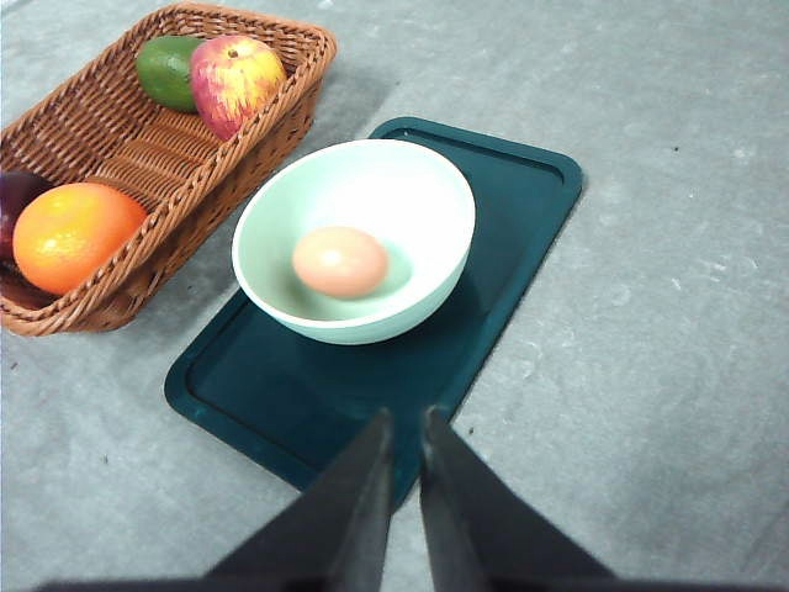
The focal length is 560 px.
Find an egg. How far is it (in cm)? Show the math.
Location: (340, 262)
Edges: (292, 262), (388, 262)
Span in pixels = 388 − 292 = 96 px
True span ≈ 5.5 cm
Distance = focal length × true span / span in pixels = 560 × 5.5 / 96 = 32.1 cm
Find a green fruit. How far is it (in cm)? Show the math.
Location: (167, 69)
Edges: (164, 105), (171, 36)
Span in pixels = √((171 − 164)² + (105 − 36)²) = 69 px
True span ≈ 5.2 cm
Distance = focal length × true span / span in pixels = 560 × 5.2 / 69 = 42.2 cm
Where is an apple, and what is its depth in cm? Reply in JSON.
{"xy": [236, 79], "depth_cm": 38.2}
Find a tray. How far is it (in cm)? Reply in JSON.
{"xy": [493, 247], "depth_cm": 35.1}
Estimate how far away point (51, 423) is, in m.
0.335
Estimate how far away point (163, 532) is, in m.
0.286
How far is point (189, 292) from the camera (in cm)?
37.6
